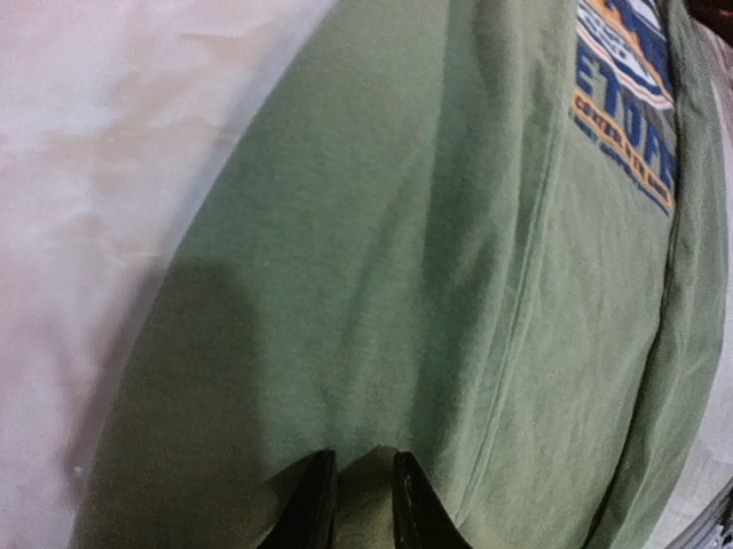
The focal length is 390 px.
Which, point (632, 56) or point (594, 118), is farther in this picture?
point (632, 56)

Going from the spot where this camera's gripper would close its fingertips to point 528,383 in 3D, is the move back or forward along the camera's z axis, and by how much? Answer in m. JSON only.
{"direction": "forward", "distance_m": 0.030}

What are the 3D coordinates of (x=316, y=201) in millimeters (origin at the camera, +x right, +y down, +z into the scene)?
(-12, -17, 98)

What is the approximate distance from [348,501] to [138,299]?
0.076 metres

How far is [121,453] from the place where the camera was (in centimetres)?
7.6

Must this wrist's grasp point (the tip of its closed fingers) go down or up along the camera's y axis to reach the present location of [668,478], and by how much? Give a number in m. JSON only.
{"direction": "down", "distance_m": 0.078}

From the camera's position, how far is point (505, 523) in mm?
119

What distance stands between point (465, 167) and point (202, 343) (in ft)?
0.290

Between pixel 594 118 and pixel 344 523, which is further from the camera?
pixel 594 118

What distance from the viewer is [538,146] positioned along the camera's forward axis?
12.7cm

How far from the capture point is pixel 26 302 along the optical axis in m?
0.069

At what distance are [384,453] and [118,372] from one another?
7.2 centimetres

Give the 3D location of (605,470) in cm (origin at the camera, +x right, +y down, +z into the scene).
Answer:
(11.7, 9.8, 14.6)

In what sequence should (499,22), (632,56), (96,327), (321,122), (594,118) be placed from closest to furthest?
1. (96,327)
2. (321,122)
3. (499,22)
4. (594,118)
5. (632,56)

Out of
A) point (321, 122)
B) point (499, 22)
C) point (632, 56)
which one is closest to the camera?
point (321, 122)

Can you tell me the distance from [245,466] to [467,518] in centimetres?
7.8

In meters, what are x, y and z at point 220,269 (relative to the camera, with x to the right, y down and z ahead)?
(-0.034, 0.000, 0.088)

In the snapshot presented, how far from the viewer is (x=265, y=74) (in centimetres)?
9.3

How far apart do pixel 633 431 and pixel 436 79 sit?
7.42 inches

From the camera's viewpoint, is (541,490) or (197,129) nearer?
(197,129)

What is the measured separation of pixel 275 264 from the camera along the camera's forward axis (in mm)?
93

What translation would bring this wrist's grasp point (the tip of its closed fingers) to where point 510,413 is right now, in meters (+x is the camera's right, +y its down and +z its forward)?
(0.049, -0.004, 0.026)

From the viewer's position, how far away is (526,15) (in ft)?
0.429

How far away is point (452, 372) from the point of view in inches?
4.16

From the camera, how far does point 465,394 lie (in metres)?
0.105

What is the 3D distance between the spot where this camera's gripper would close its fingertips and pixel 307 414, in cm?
2.1

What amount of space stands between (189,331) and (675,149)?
268 mm
